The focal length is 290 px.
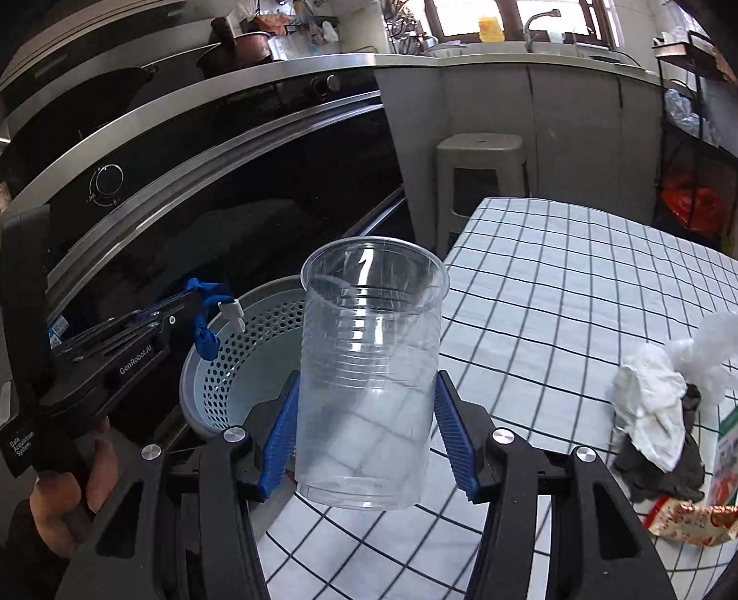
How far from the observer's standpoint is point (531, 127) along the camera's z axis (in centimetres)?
84.4

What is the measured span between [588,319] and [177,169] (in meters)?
0.56

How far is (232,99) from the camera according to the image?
1.148 feet

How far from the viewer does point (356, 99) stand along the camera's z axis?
0.57m

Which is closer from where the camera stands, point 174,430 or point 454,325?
point 454,325

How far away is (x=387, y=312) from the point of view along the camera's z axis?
0.361ft

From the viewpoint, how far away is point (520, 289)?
0.32m

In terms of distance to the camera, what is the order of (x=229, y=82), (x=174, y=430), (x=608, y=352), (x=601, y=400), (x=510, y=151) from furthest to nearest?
1. (x=510, y=151)
2. (x=174, y=430)
3. (x=229, y=82)
4. (x=608, y=352)
5. (x=601, y=400)

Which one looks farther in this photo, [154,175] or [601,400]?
[154,175]

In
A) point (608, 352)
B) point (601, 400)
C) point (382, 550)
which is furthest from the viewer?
point (608, 352)

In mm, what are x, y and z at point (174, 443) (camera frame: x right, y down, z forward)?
(-335, 242, 374)

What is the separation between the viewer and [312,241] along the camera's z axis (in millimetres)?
583

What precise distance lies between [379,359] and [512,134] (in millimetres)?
1189

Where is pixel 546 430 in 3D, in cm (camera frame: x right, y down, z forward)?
(14.7, 10.6, 19.2)

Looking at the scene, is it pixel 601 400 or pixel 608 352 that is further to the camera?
pixel 608 352

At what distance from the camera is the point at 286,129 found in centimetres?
45.9

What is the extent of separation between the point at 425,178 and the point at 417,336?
0.93 m

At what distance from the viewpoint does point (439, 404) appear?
106 mm

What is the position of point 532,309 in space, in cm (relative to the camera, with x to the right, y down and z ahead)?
(18.4, 1.0, 29.2)

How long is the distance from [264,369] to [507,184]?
83.0 cm

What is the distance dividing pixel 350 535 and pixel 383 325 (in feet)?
0.59

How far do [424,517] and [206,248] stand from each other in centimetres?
44.4

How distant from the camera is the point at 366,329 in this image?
0.348 ft
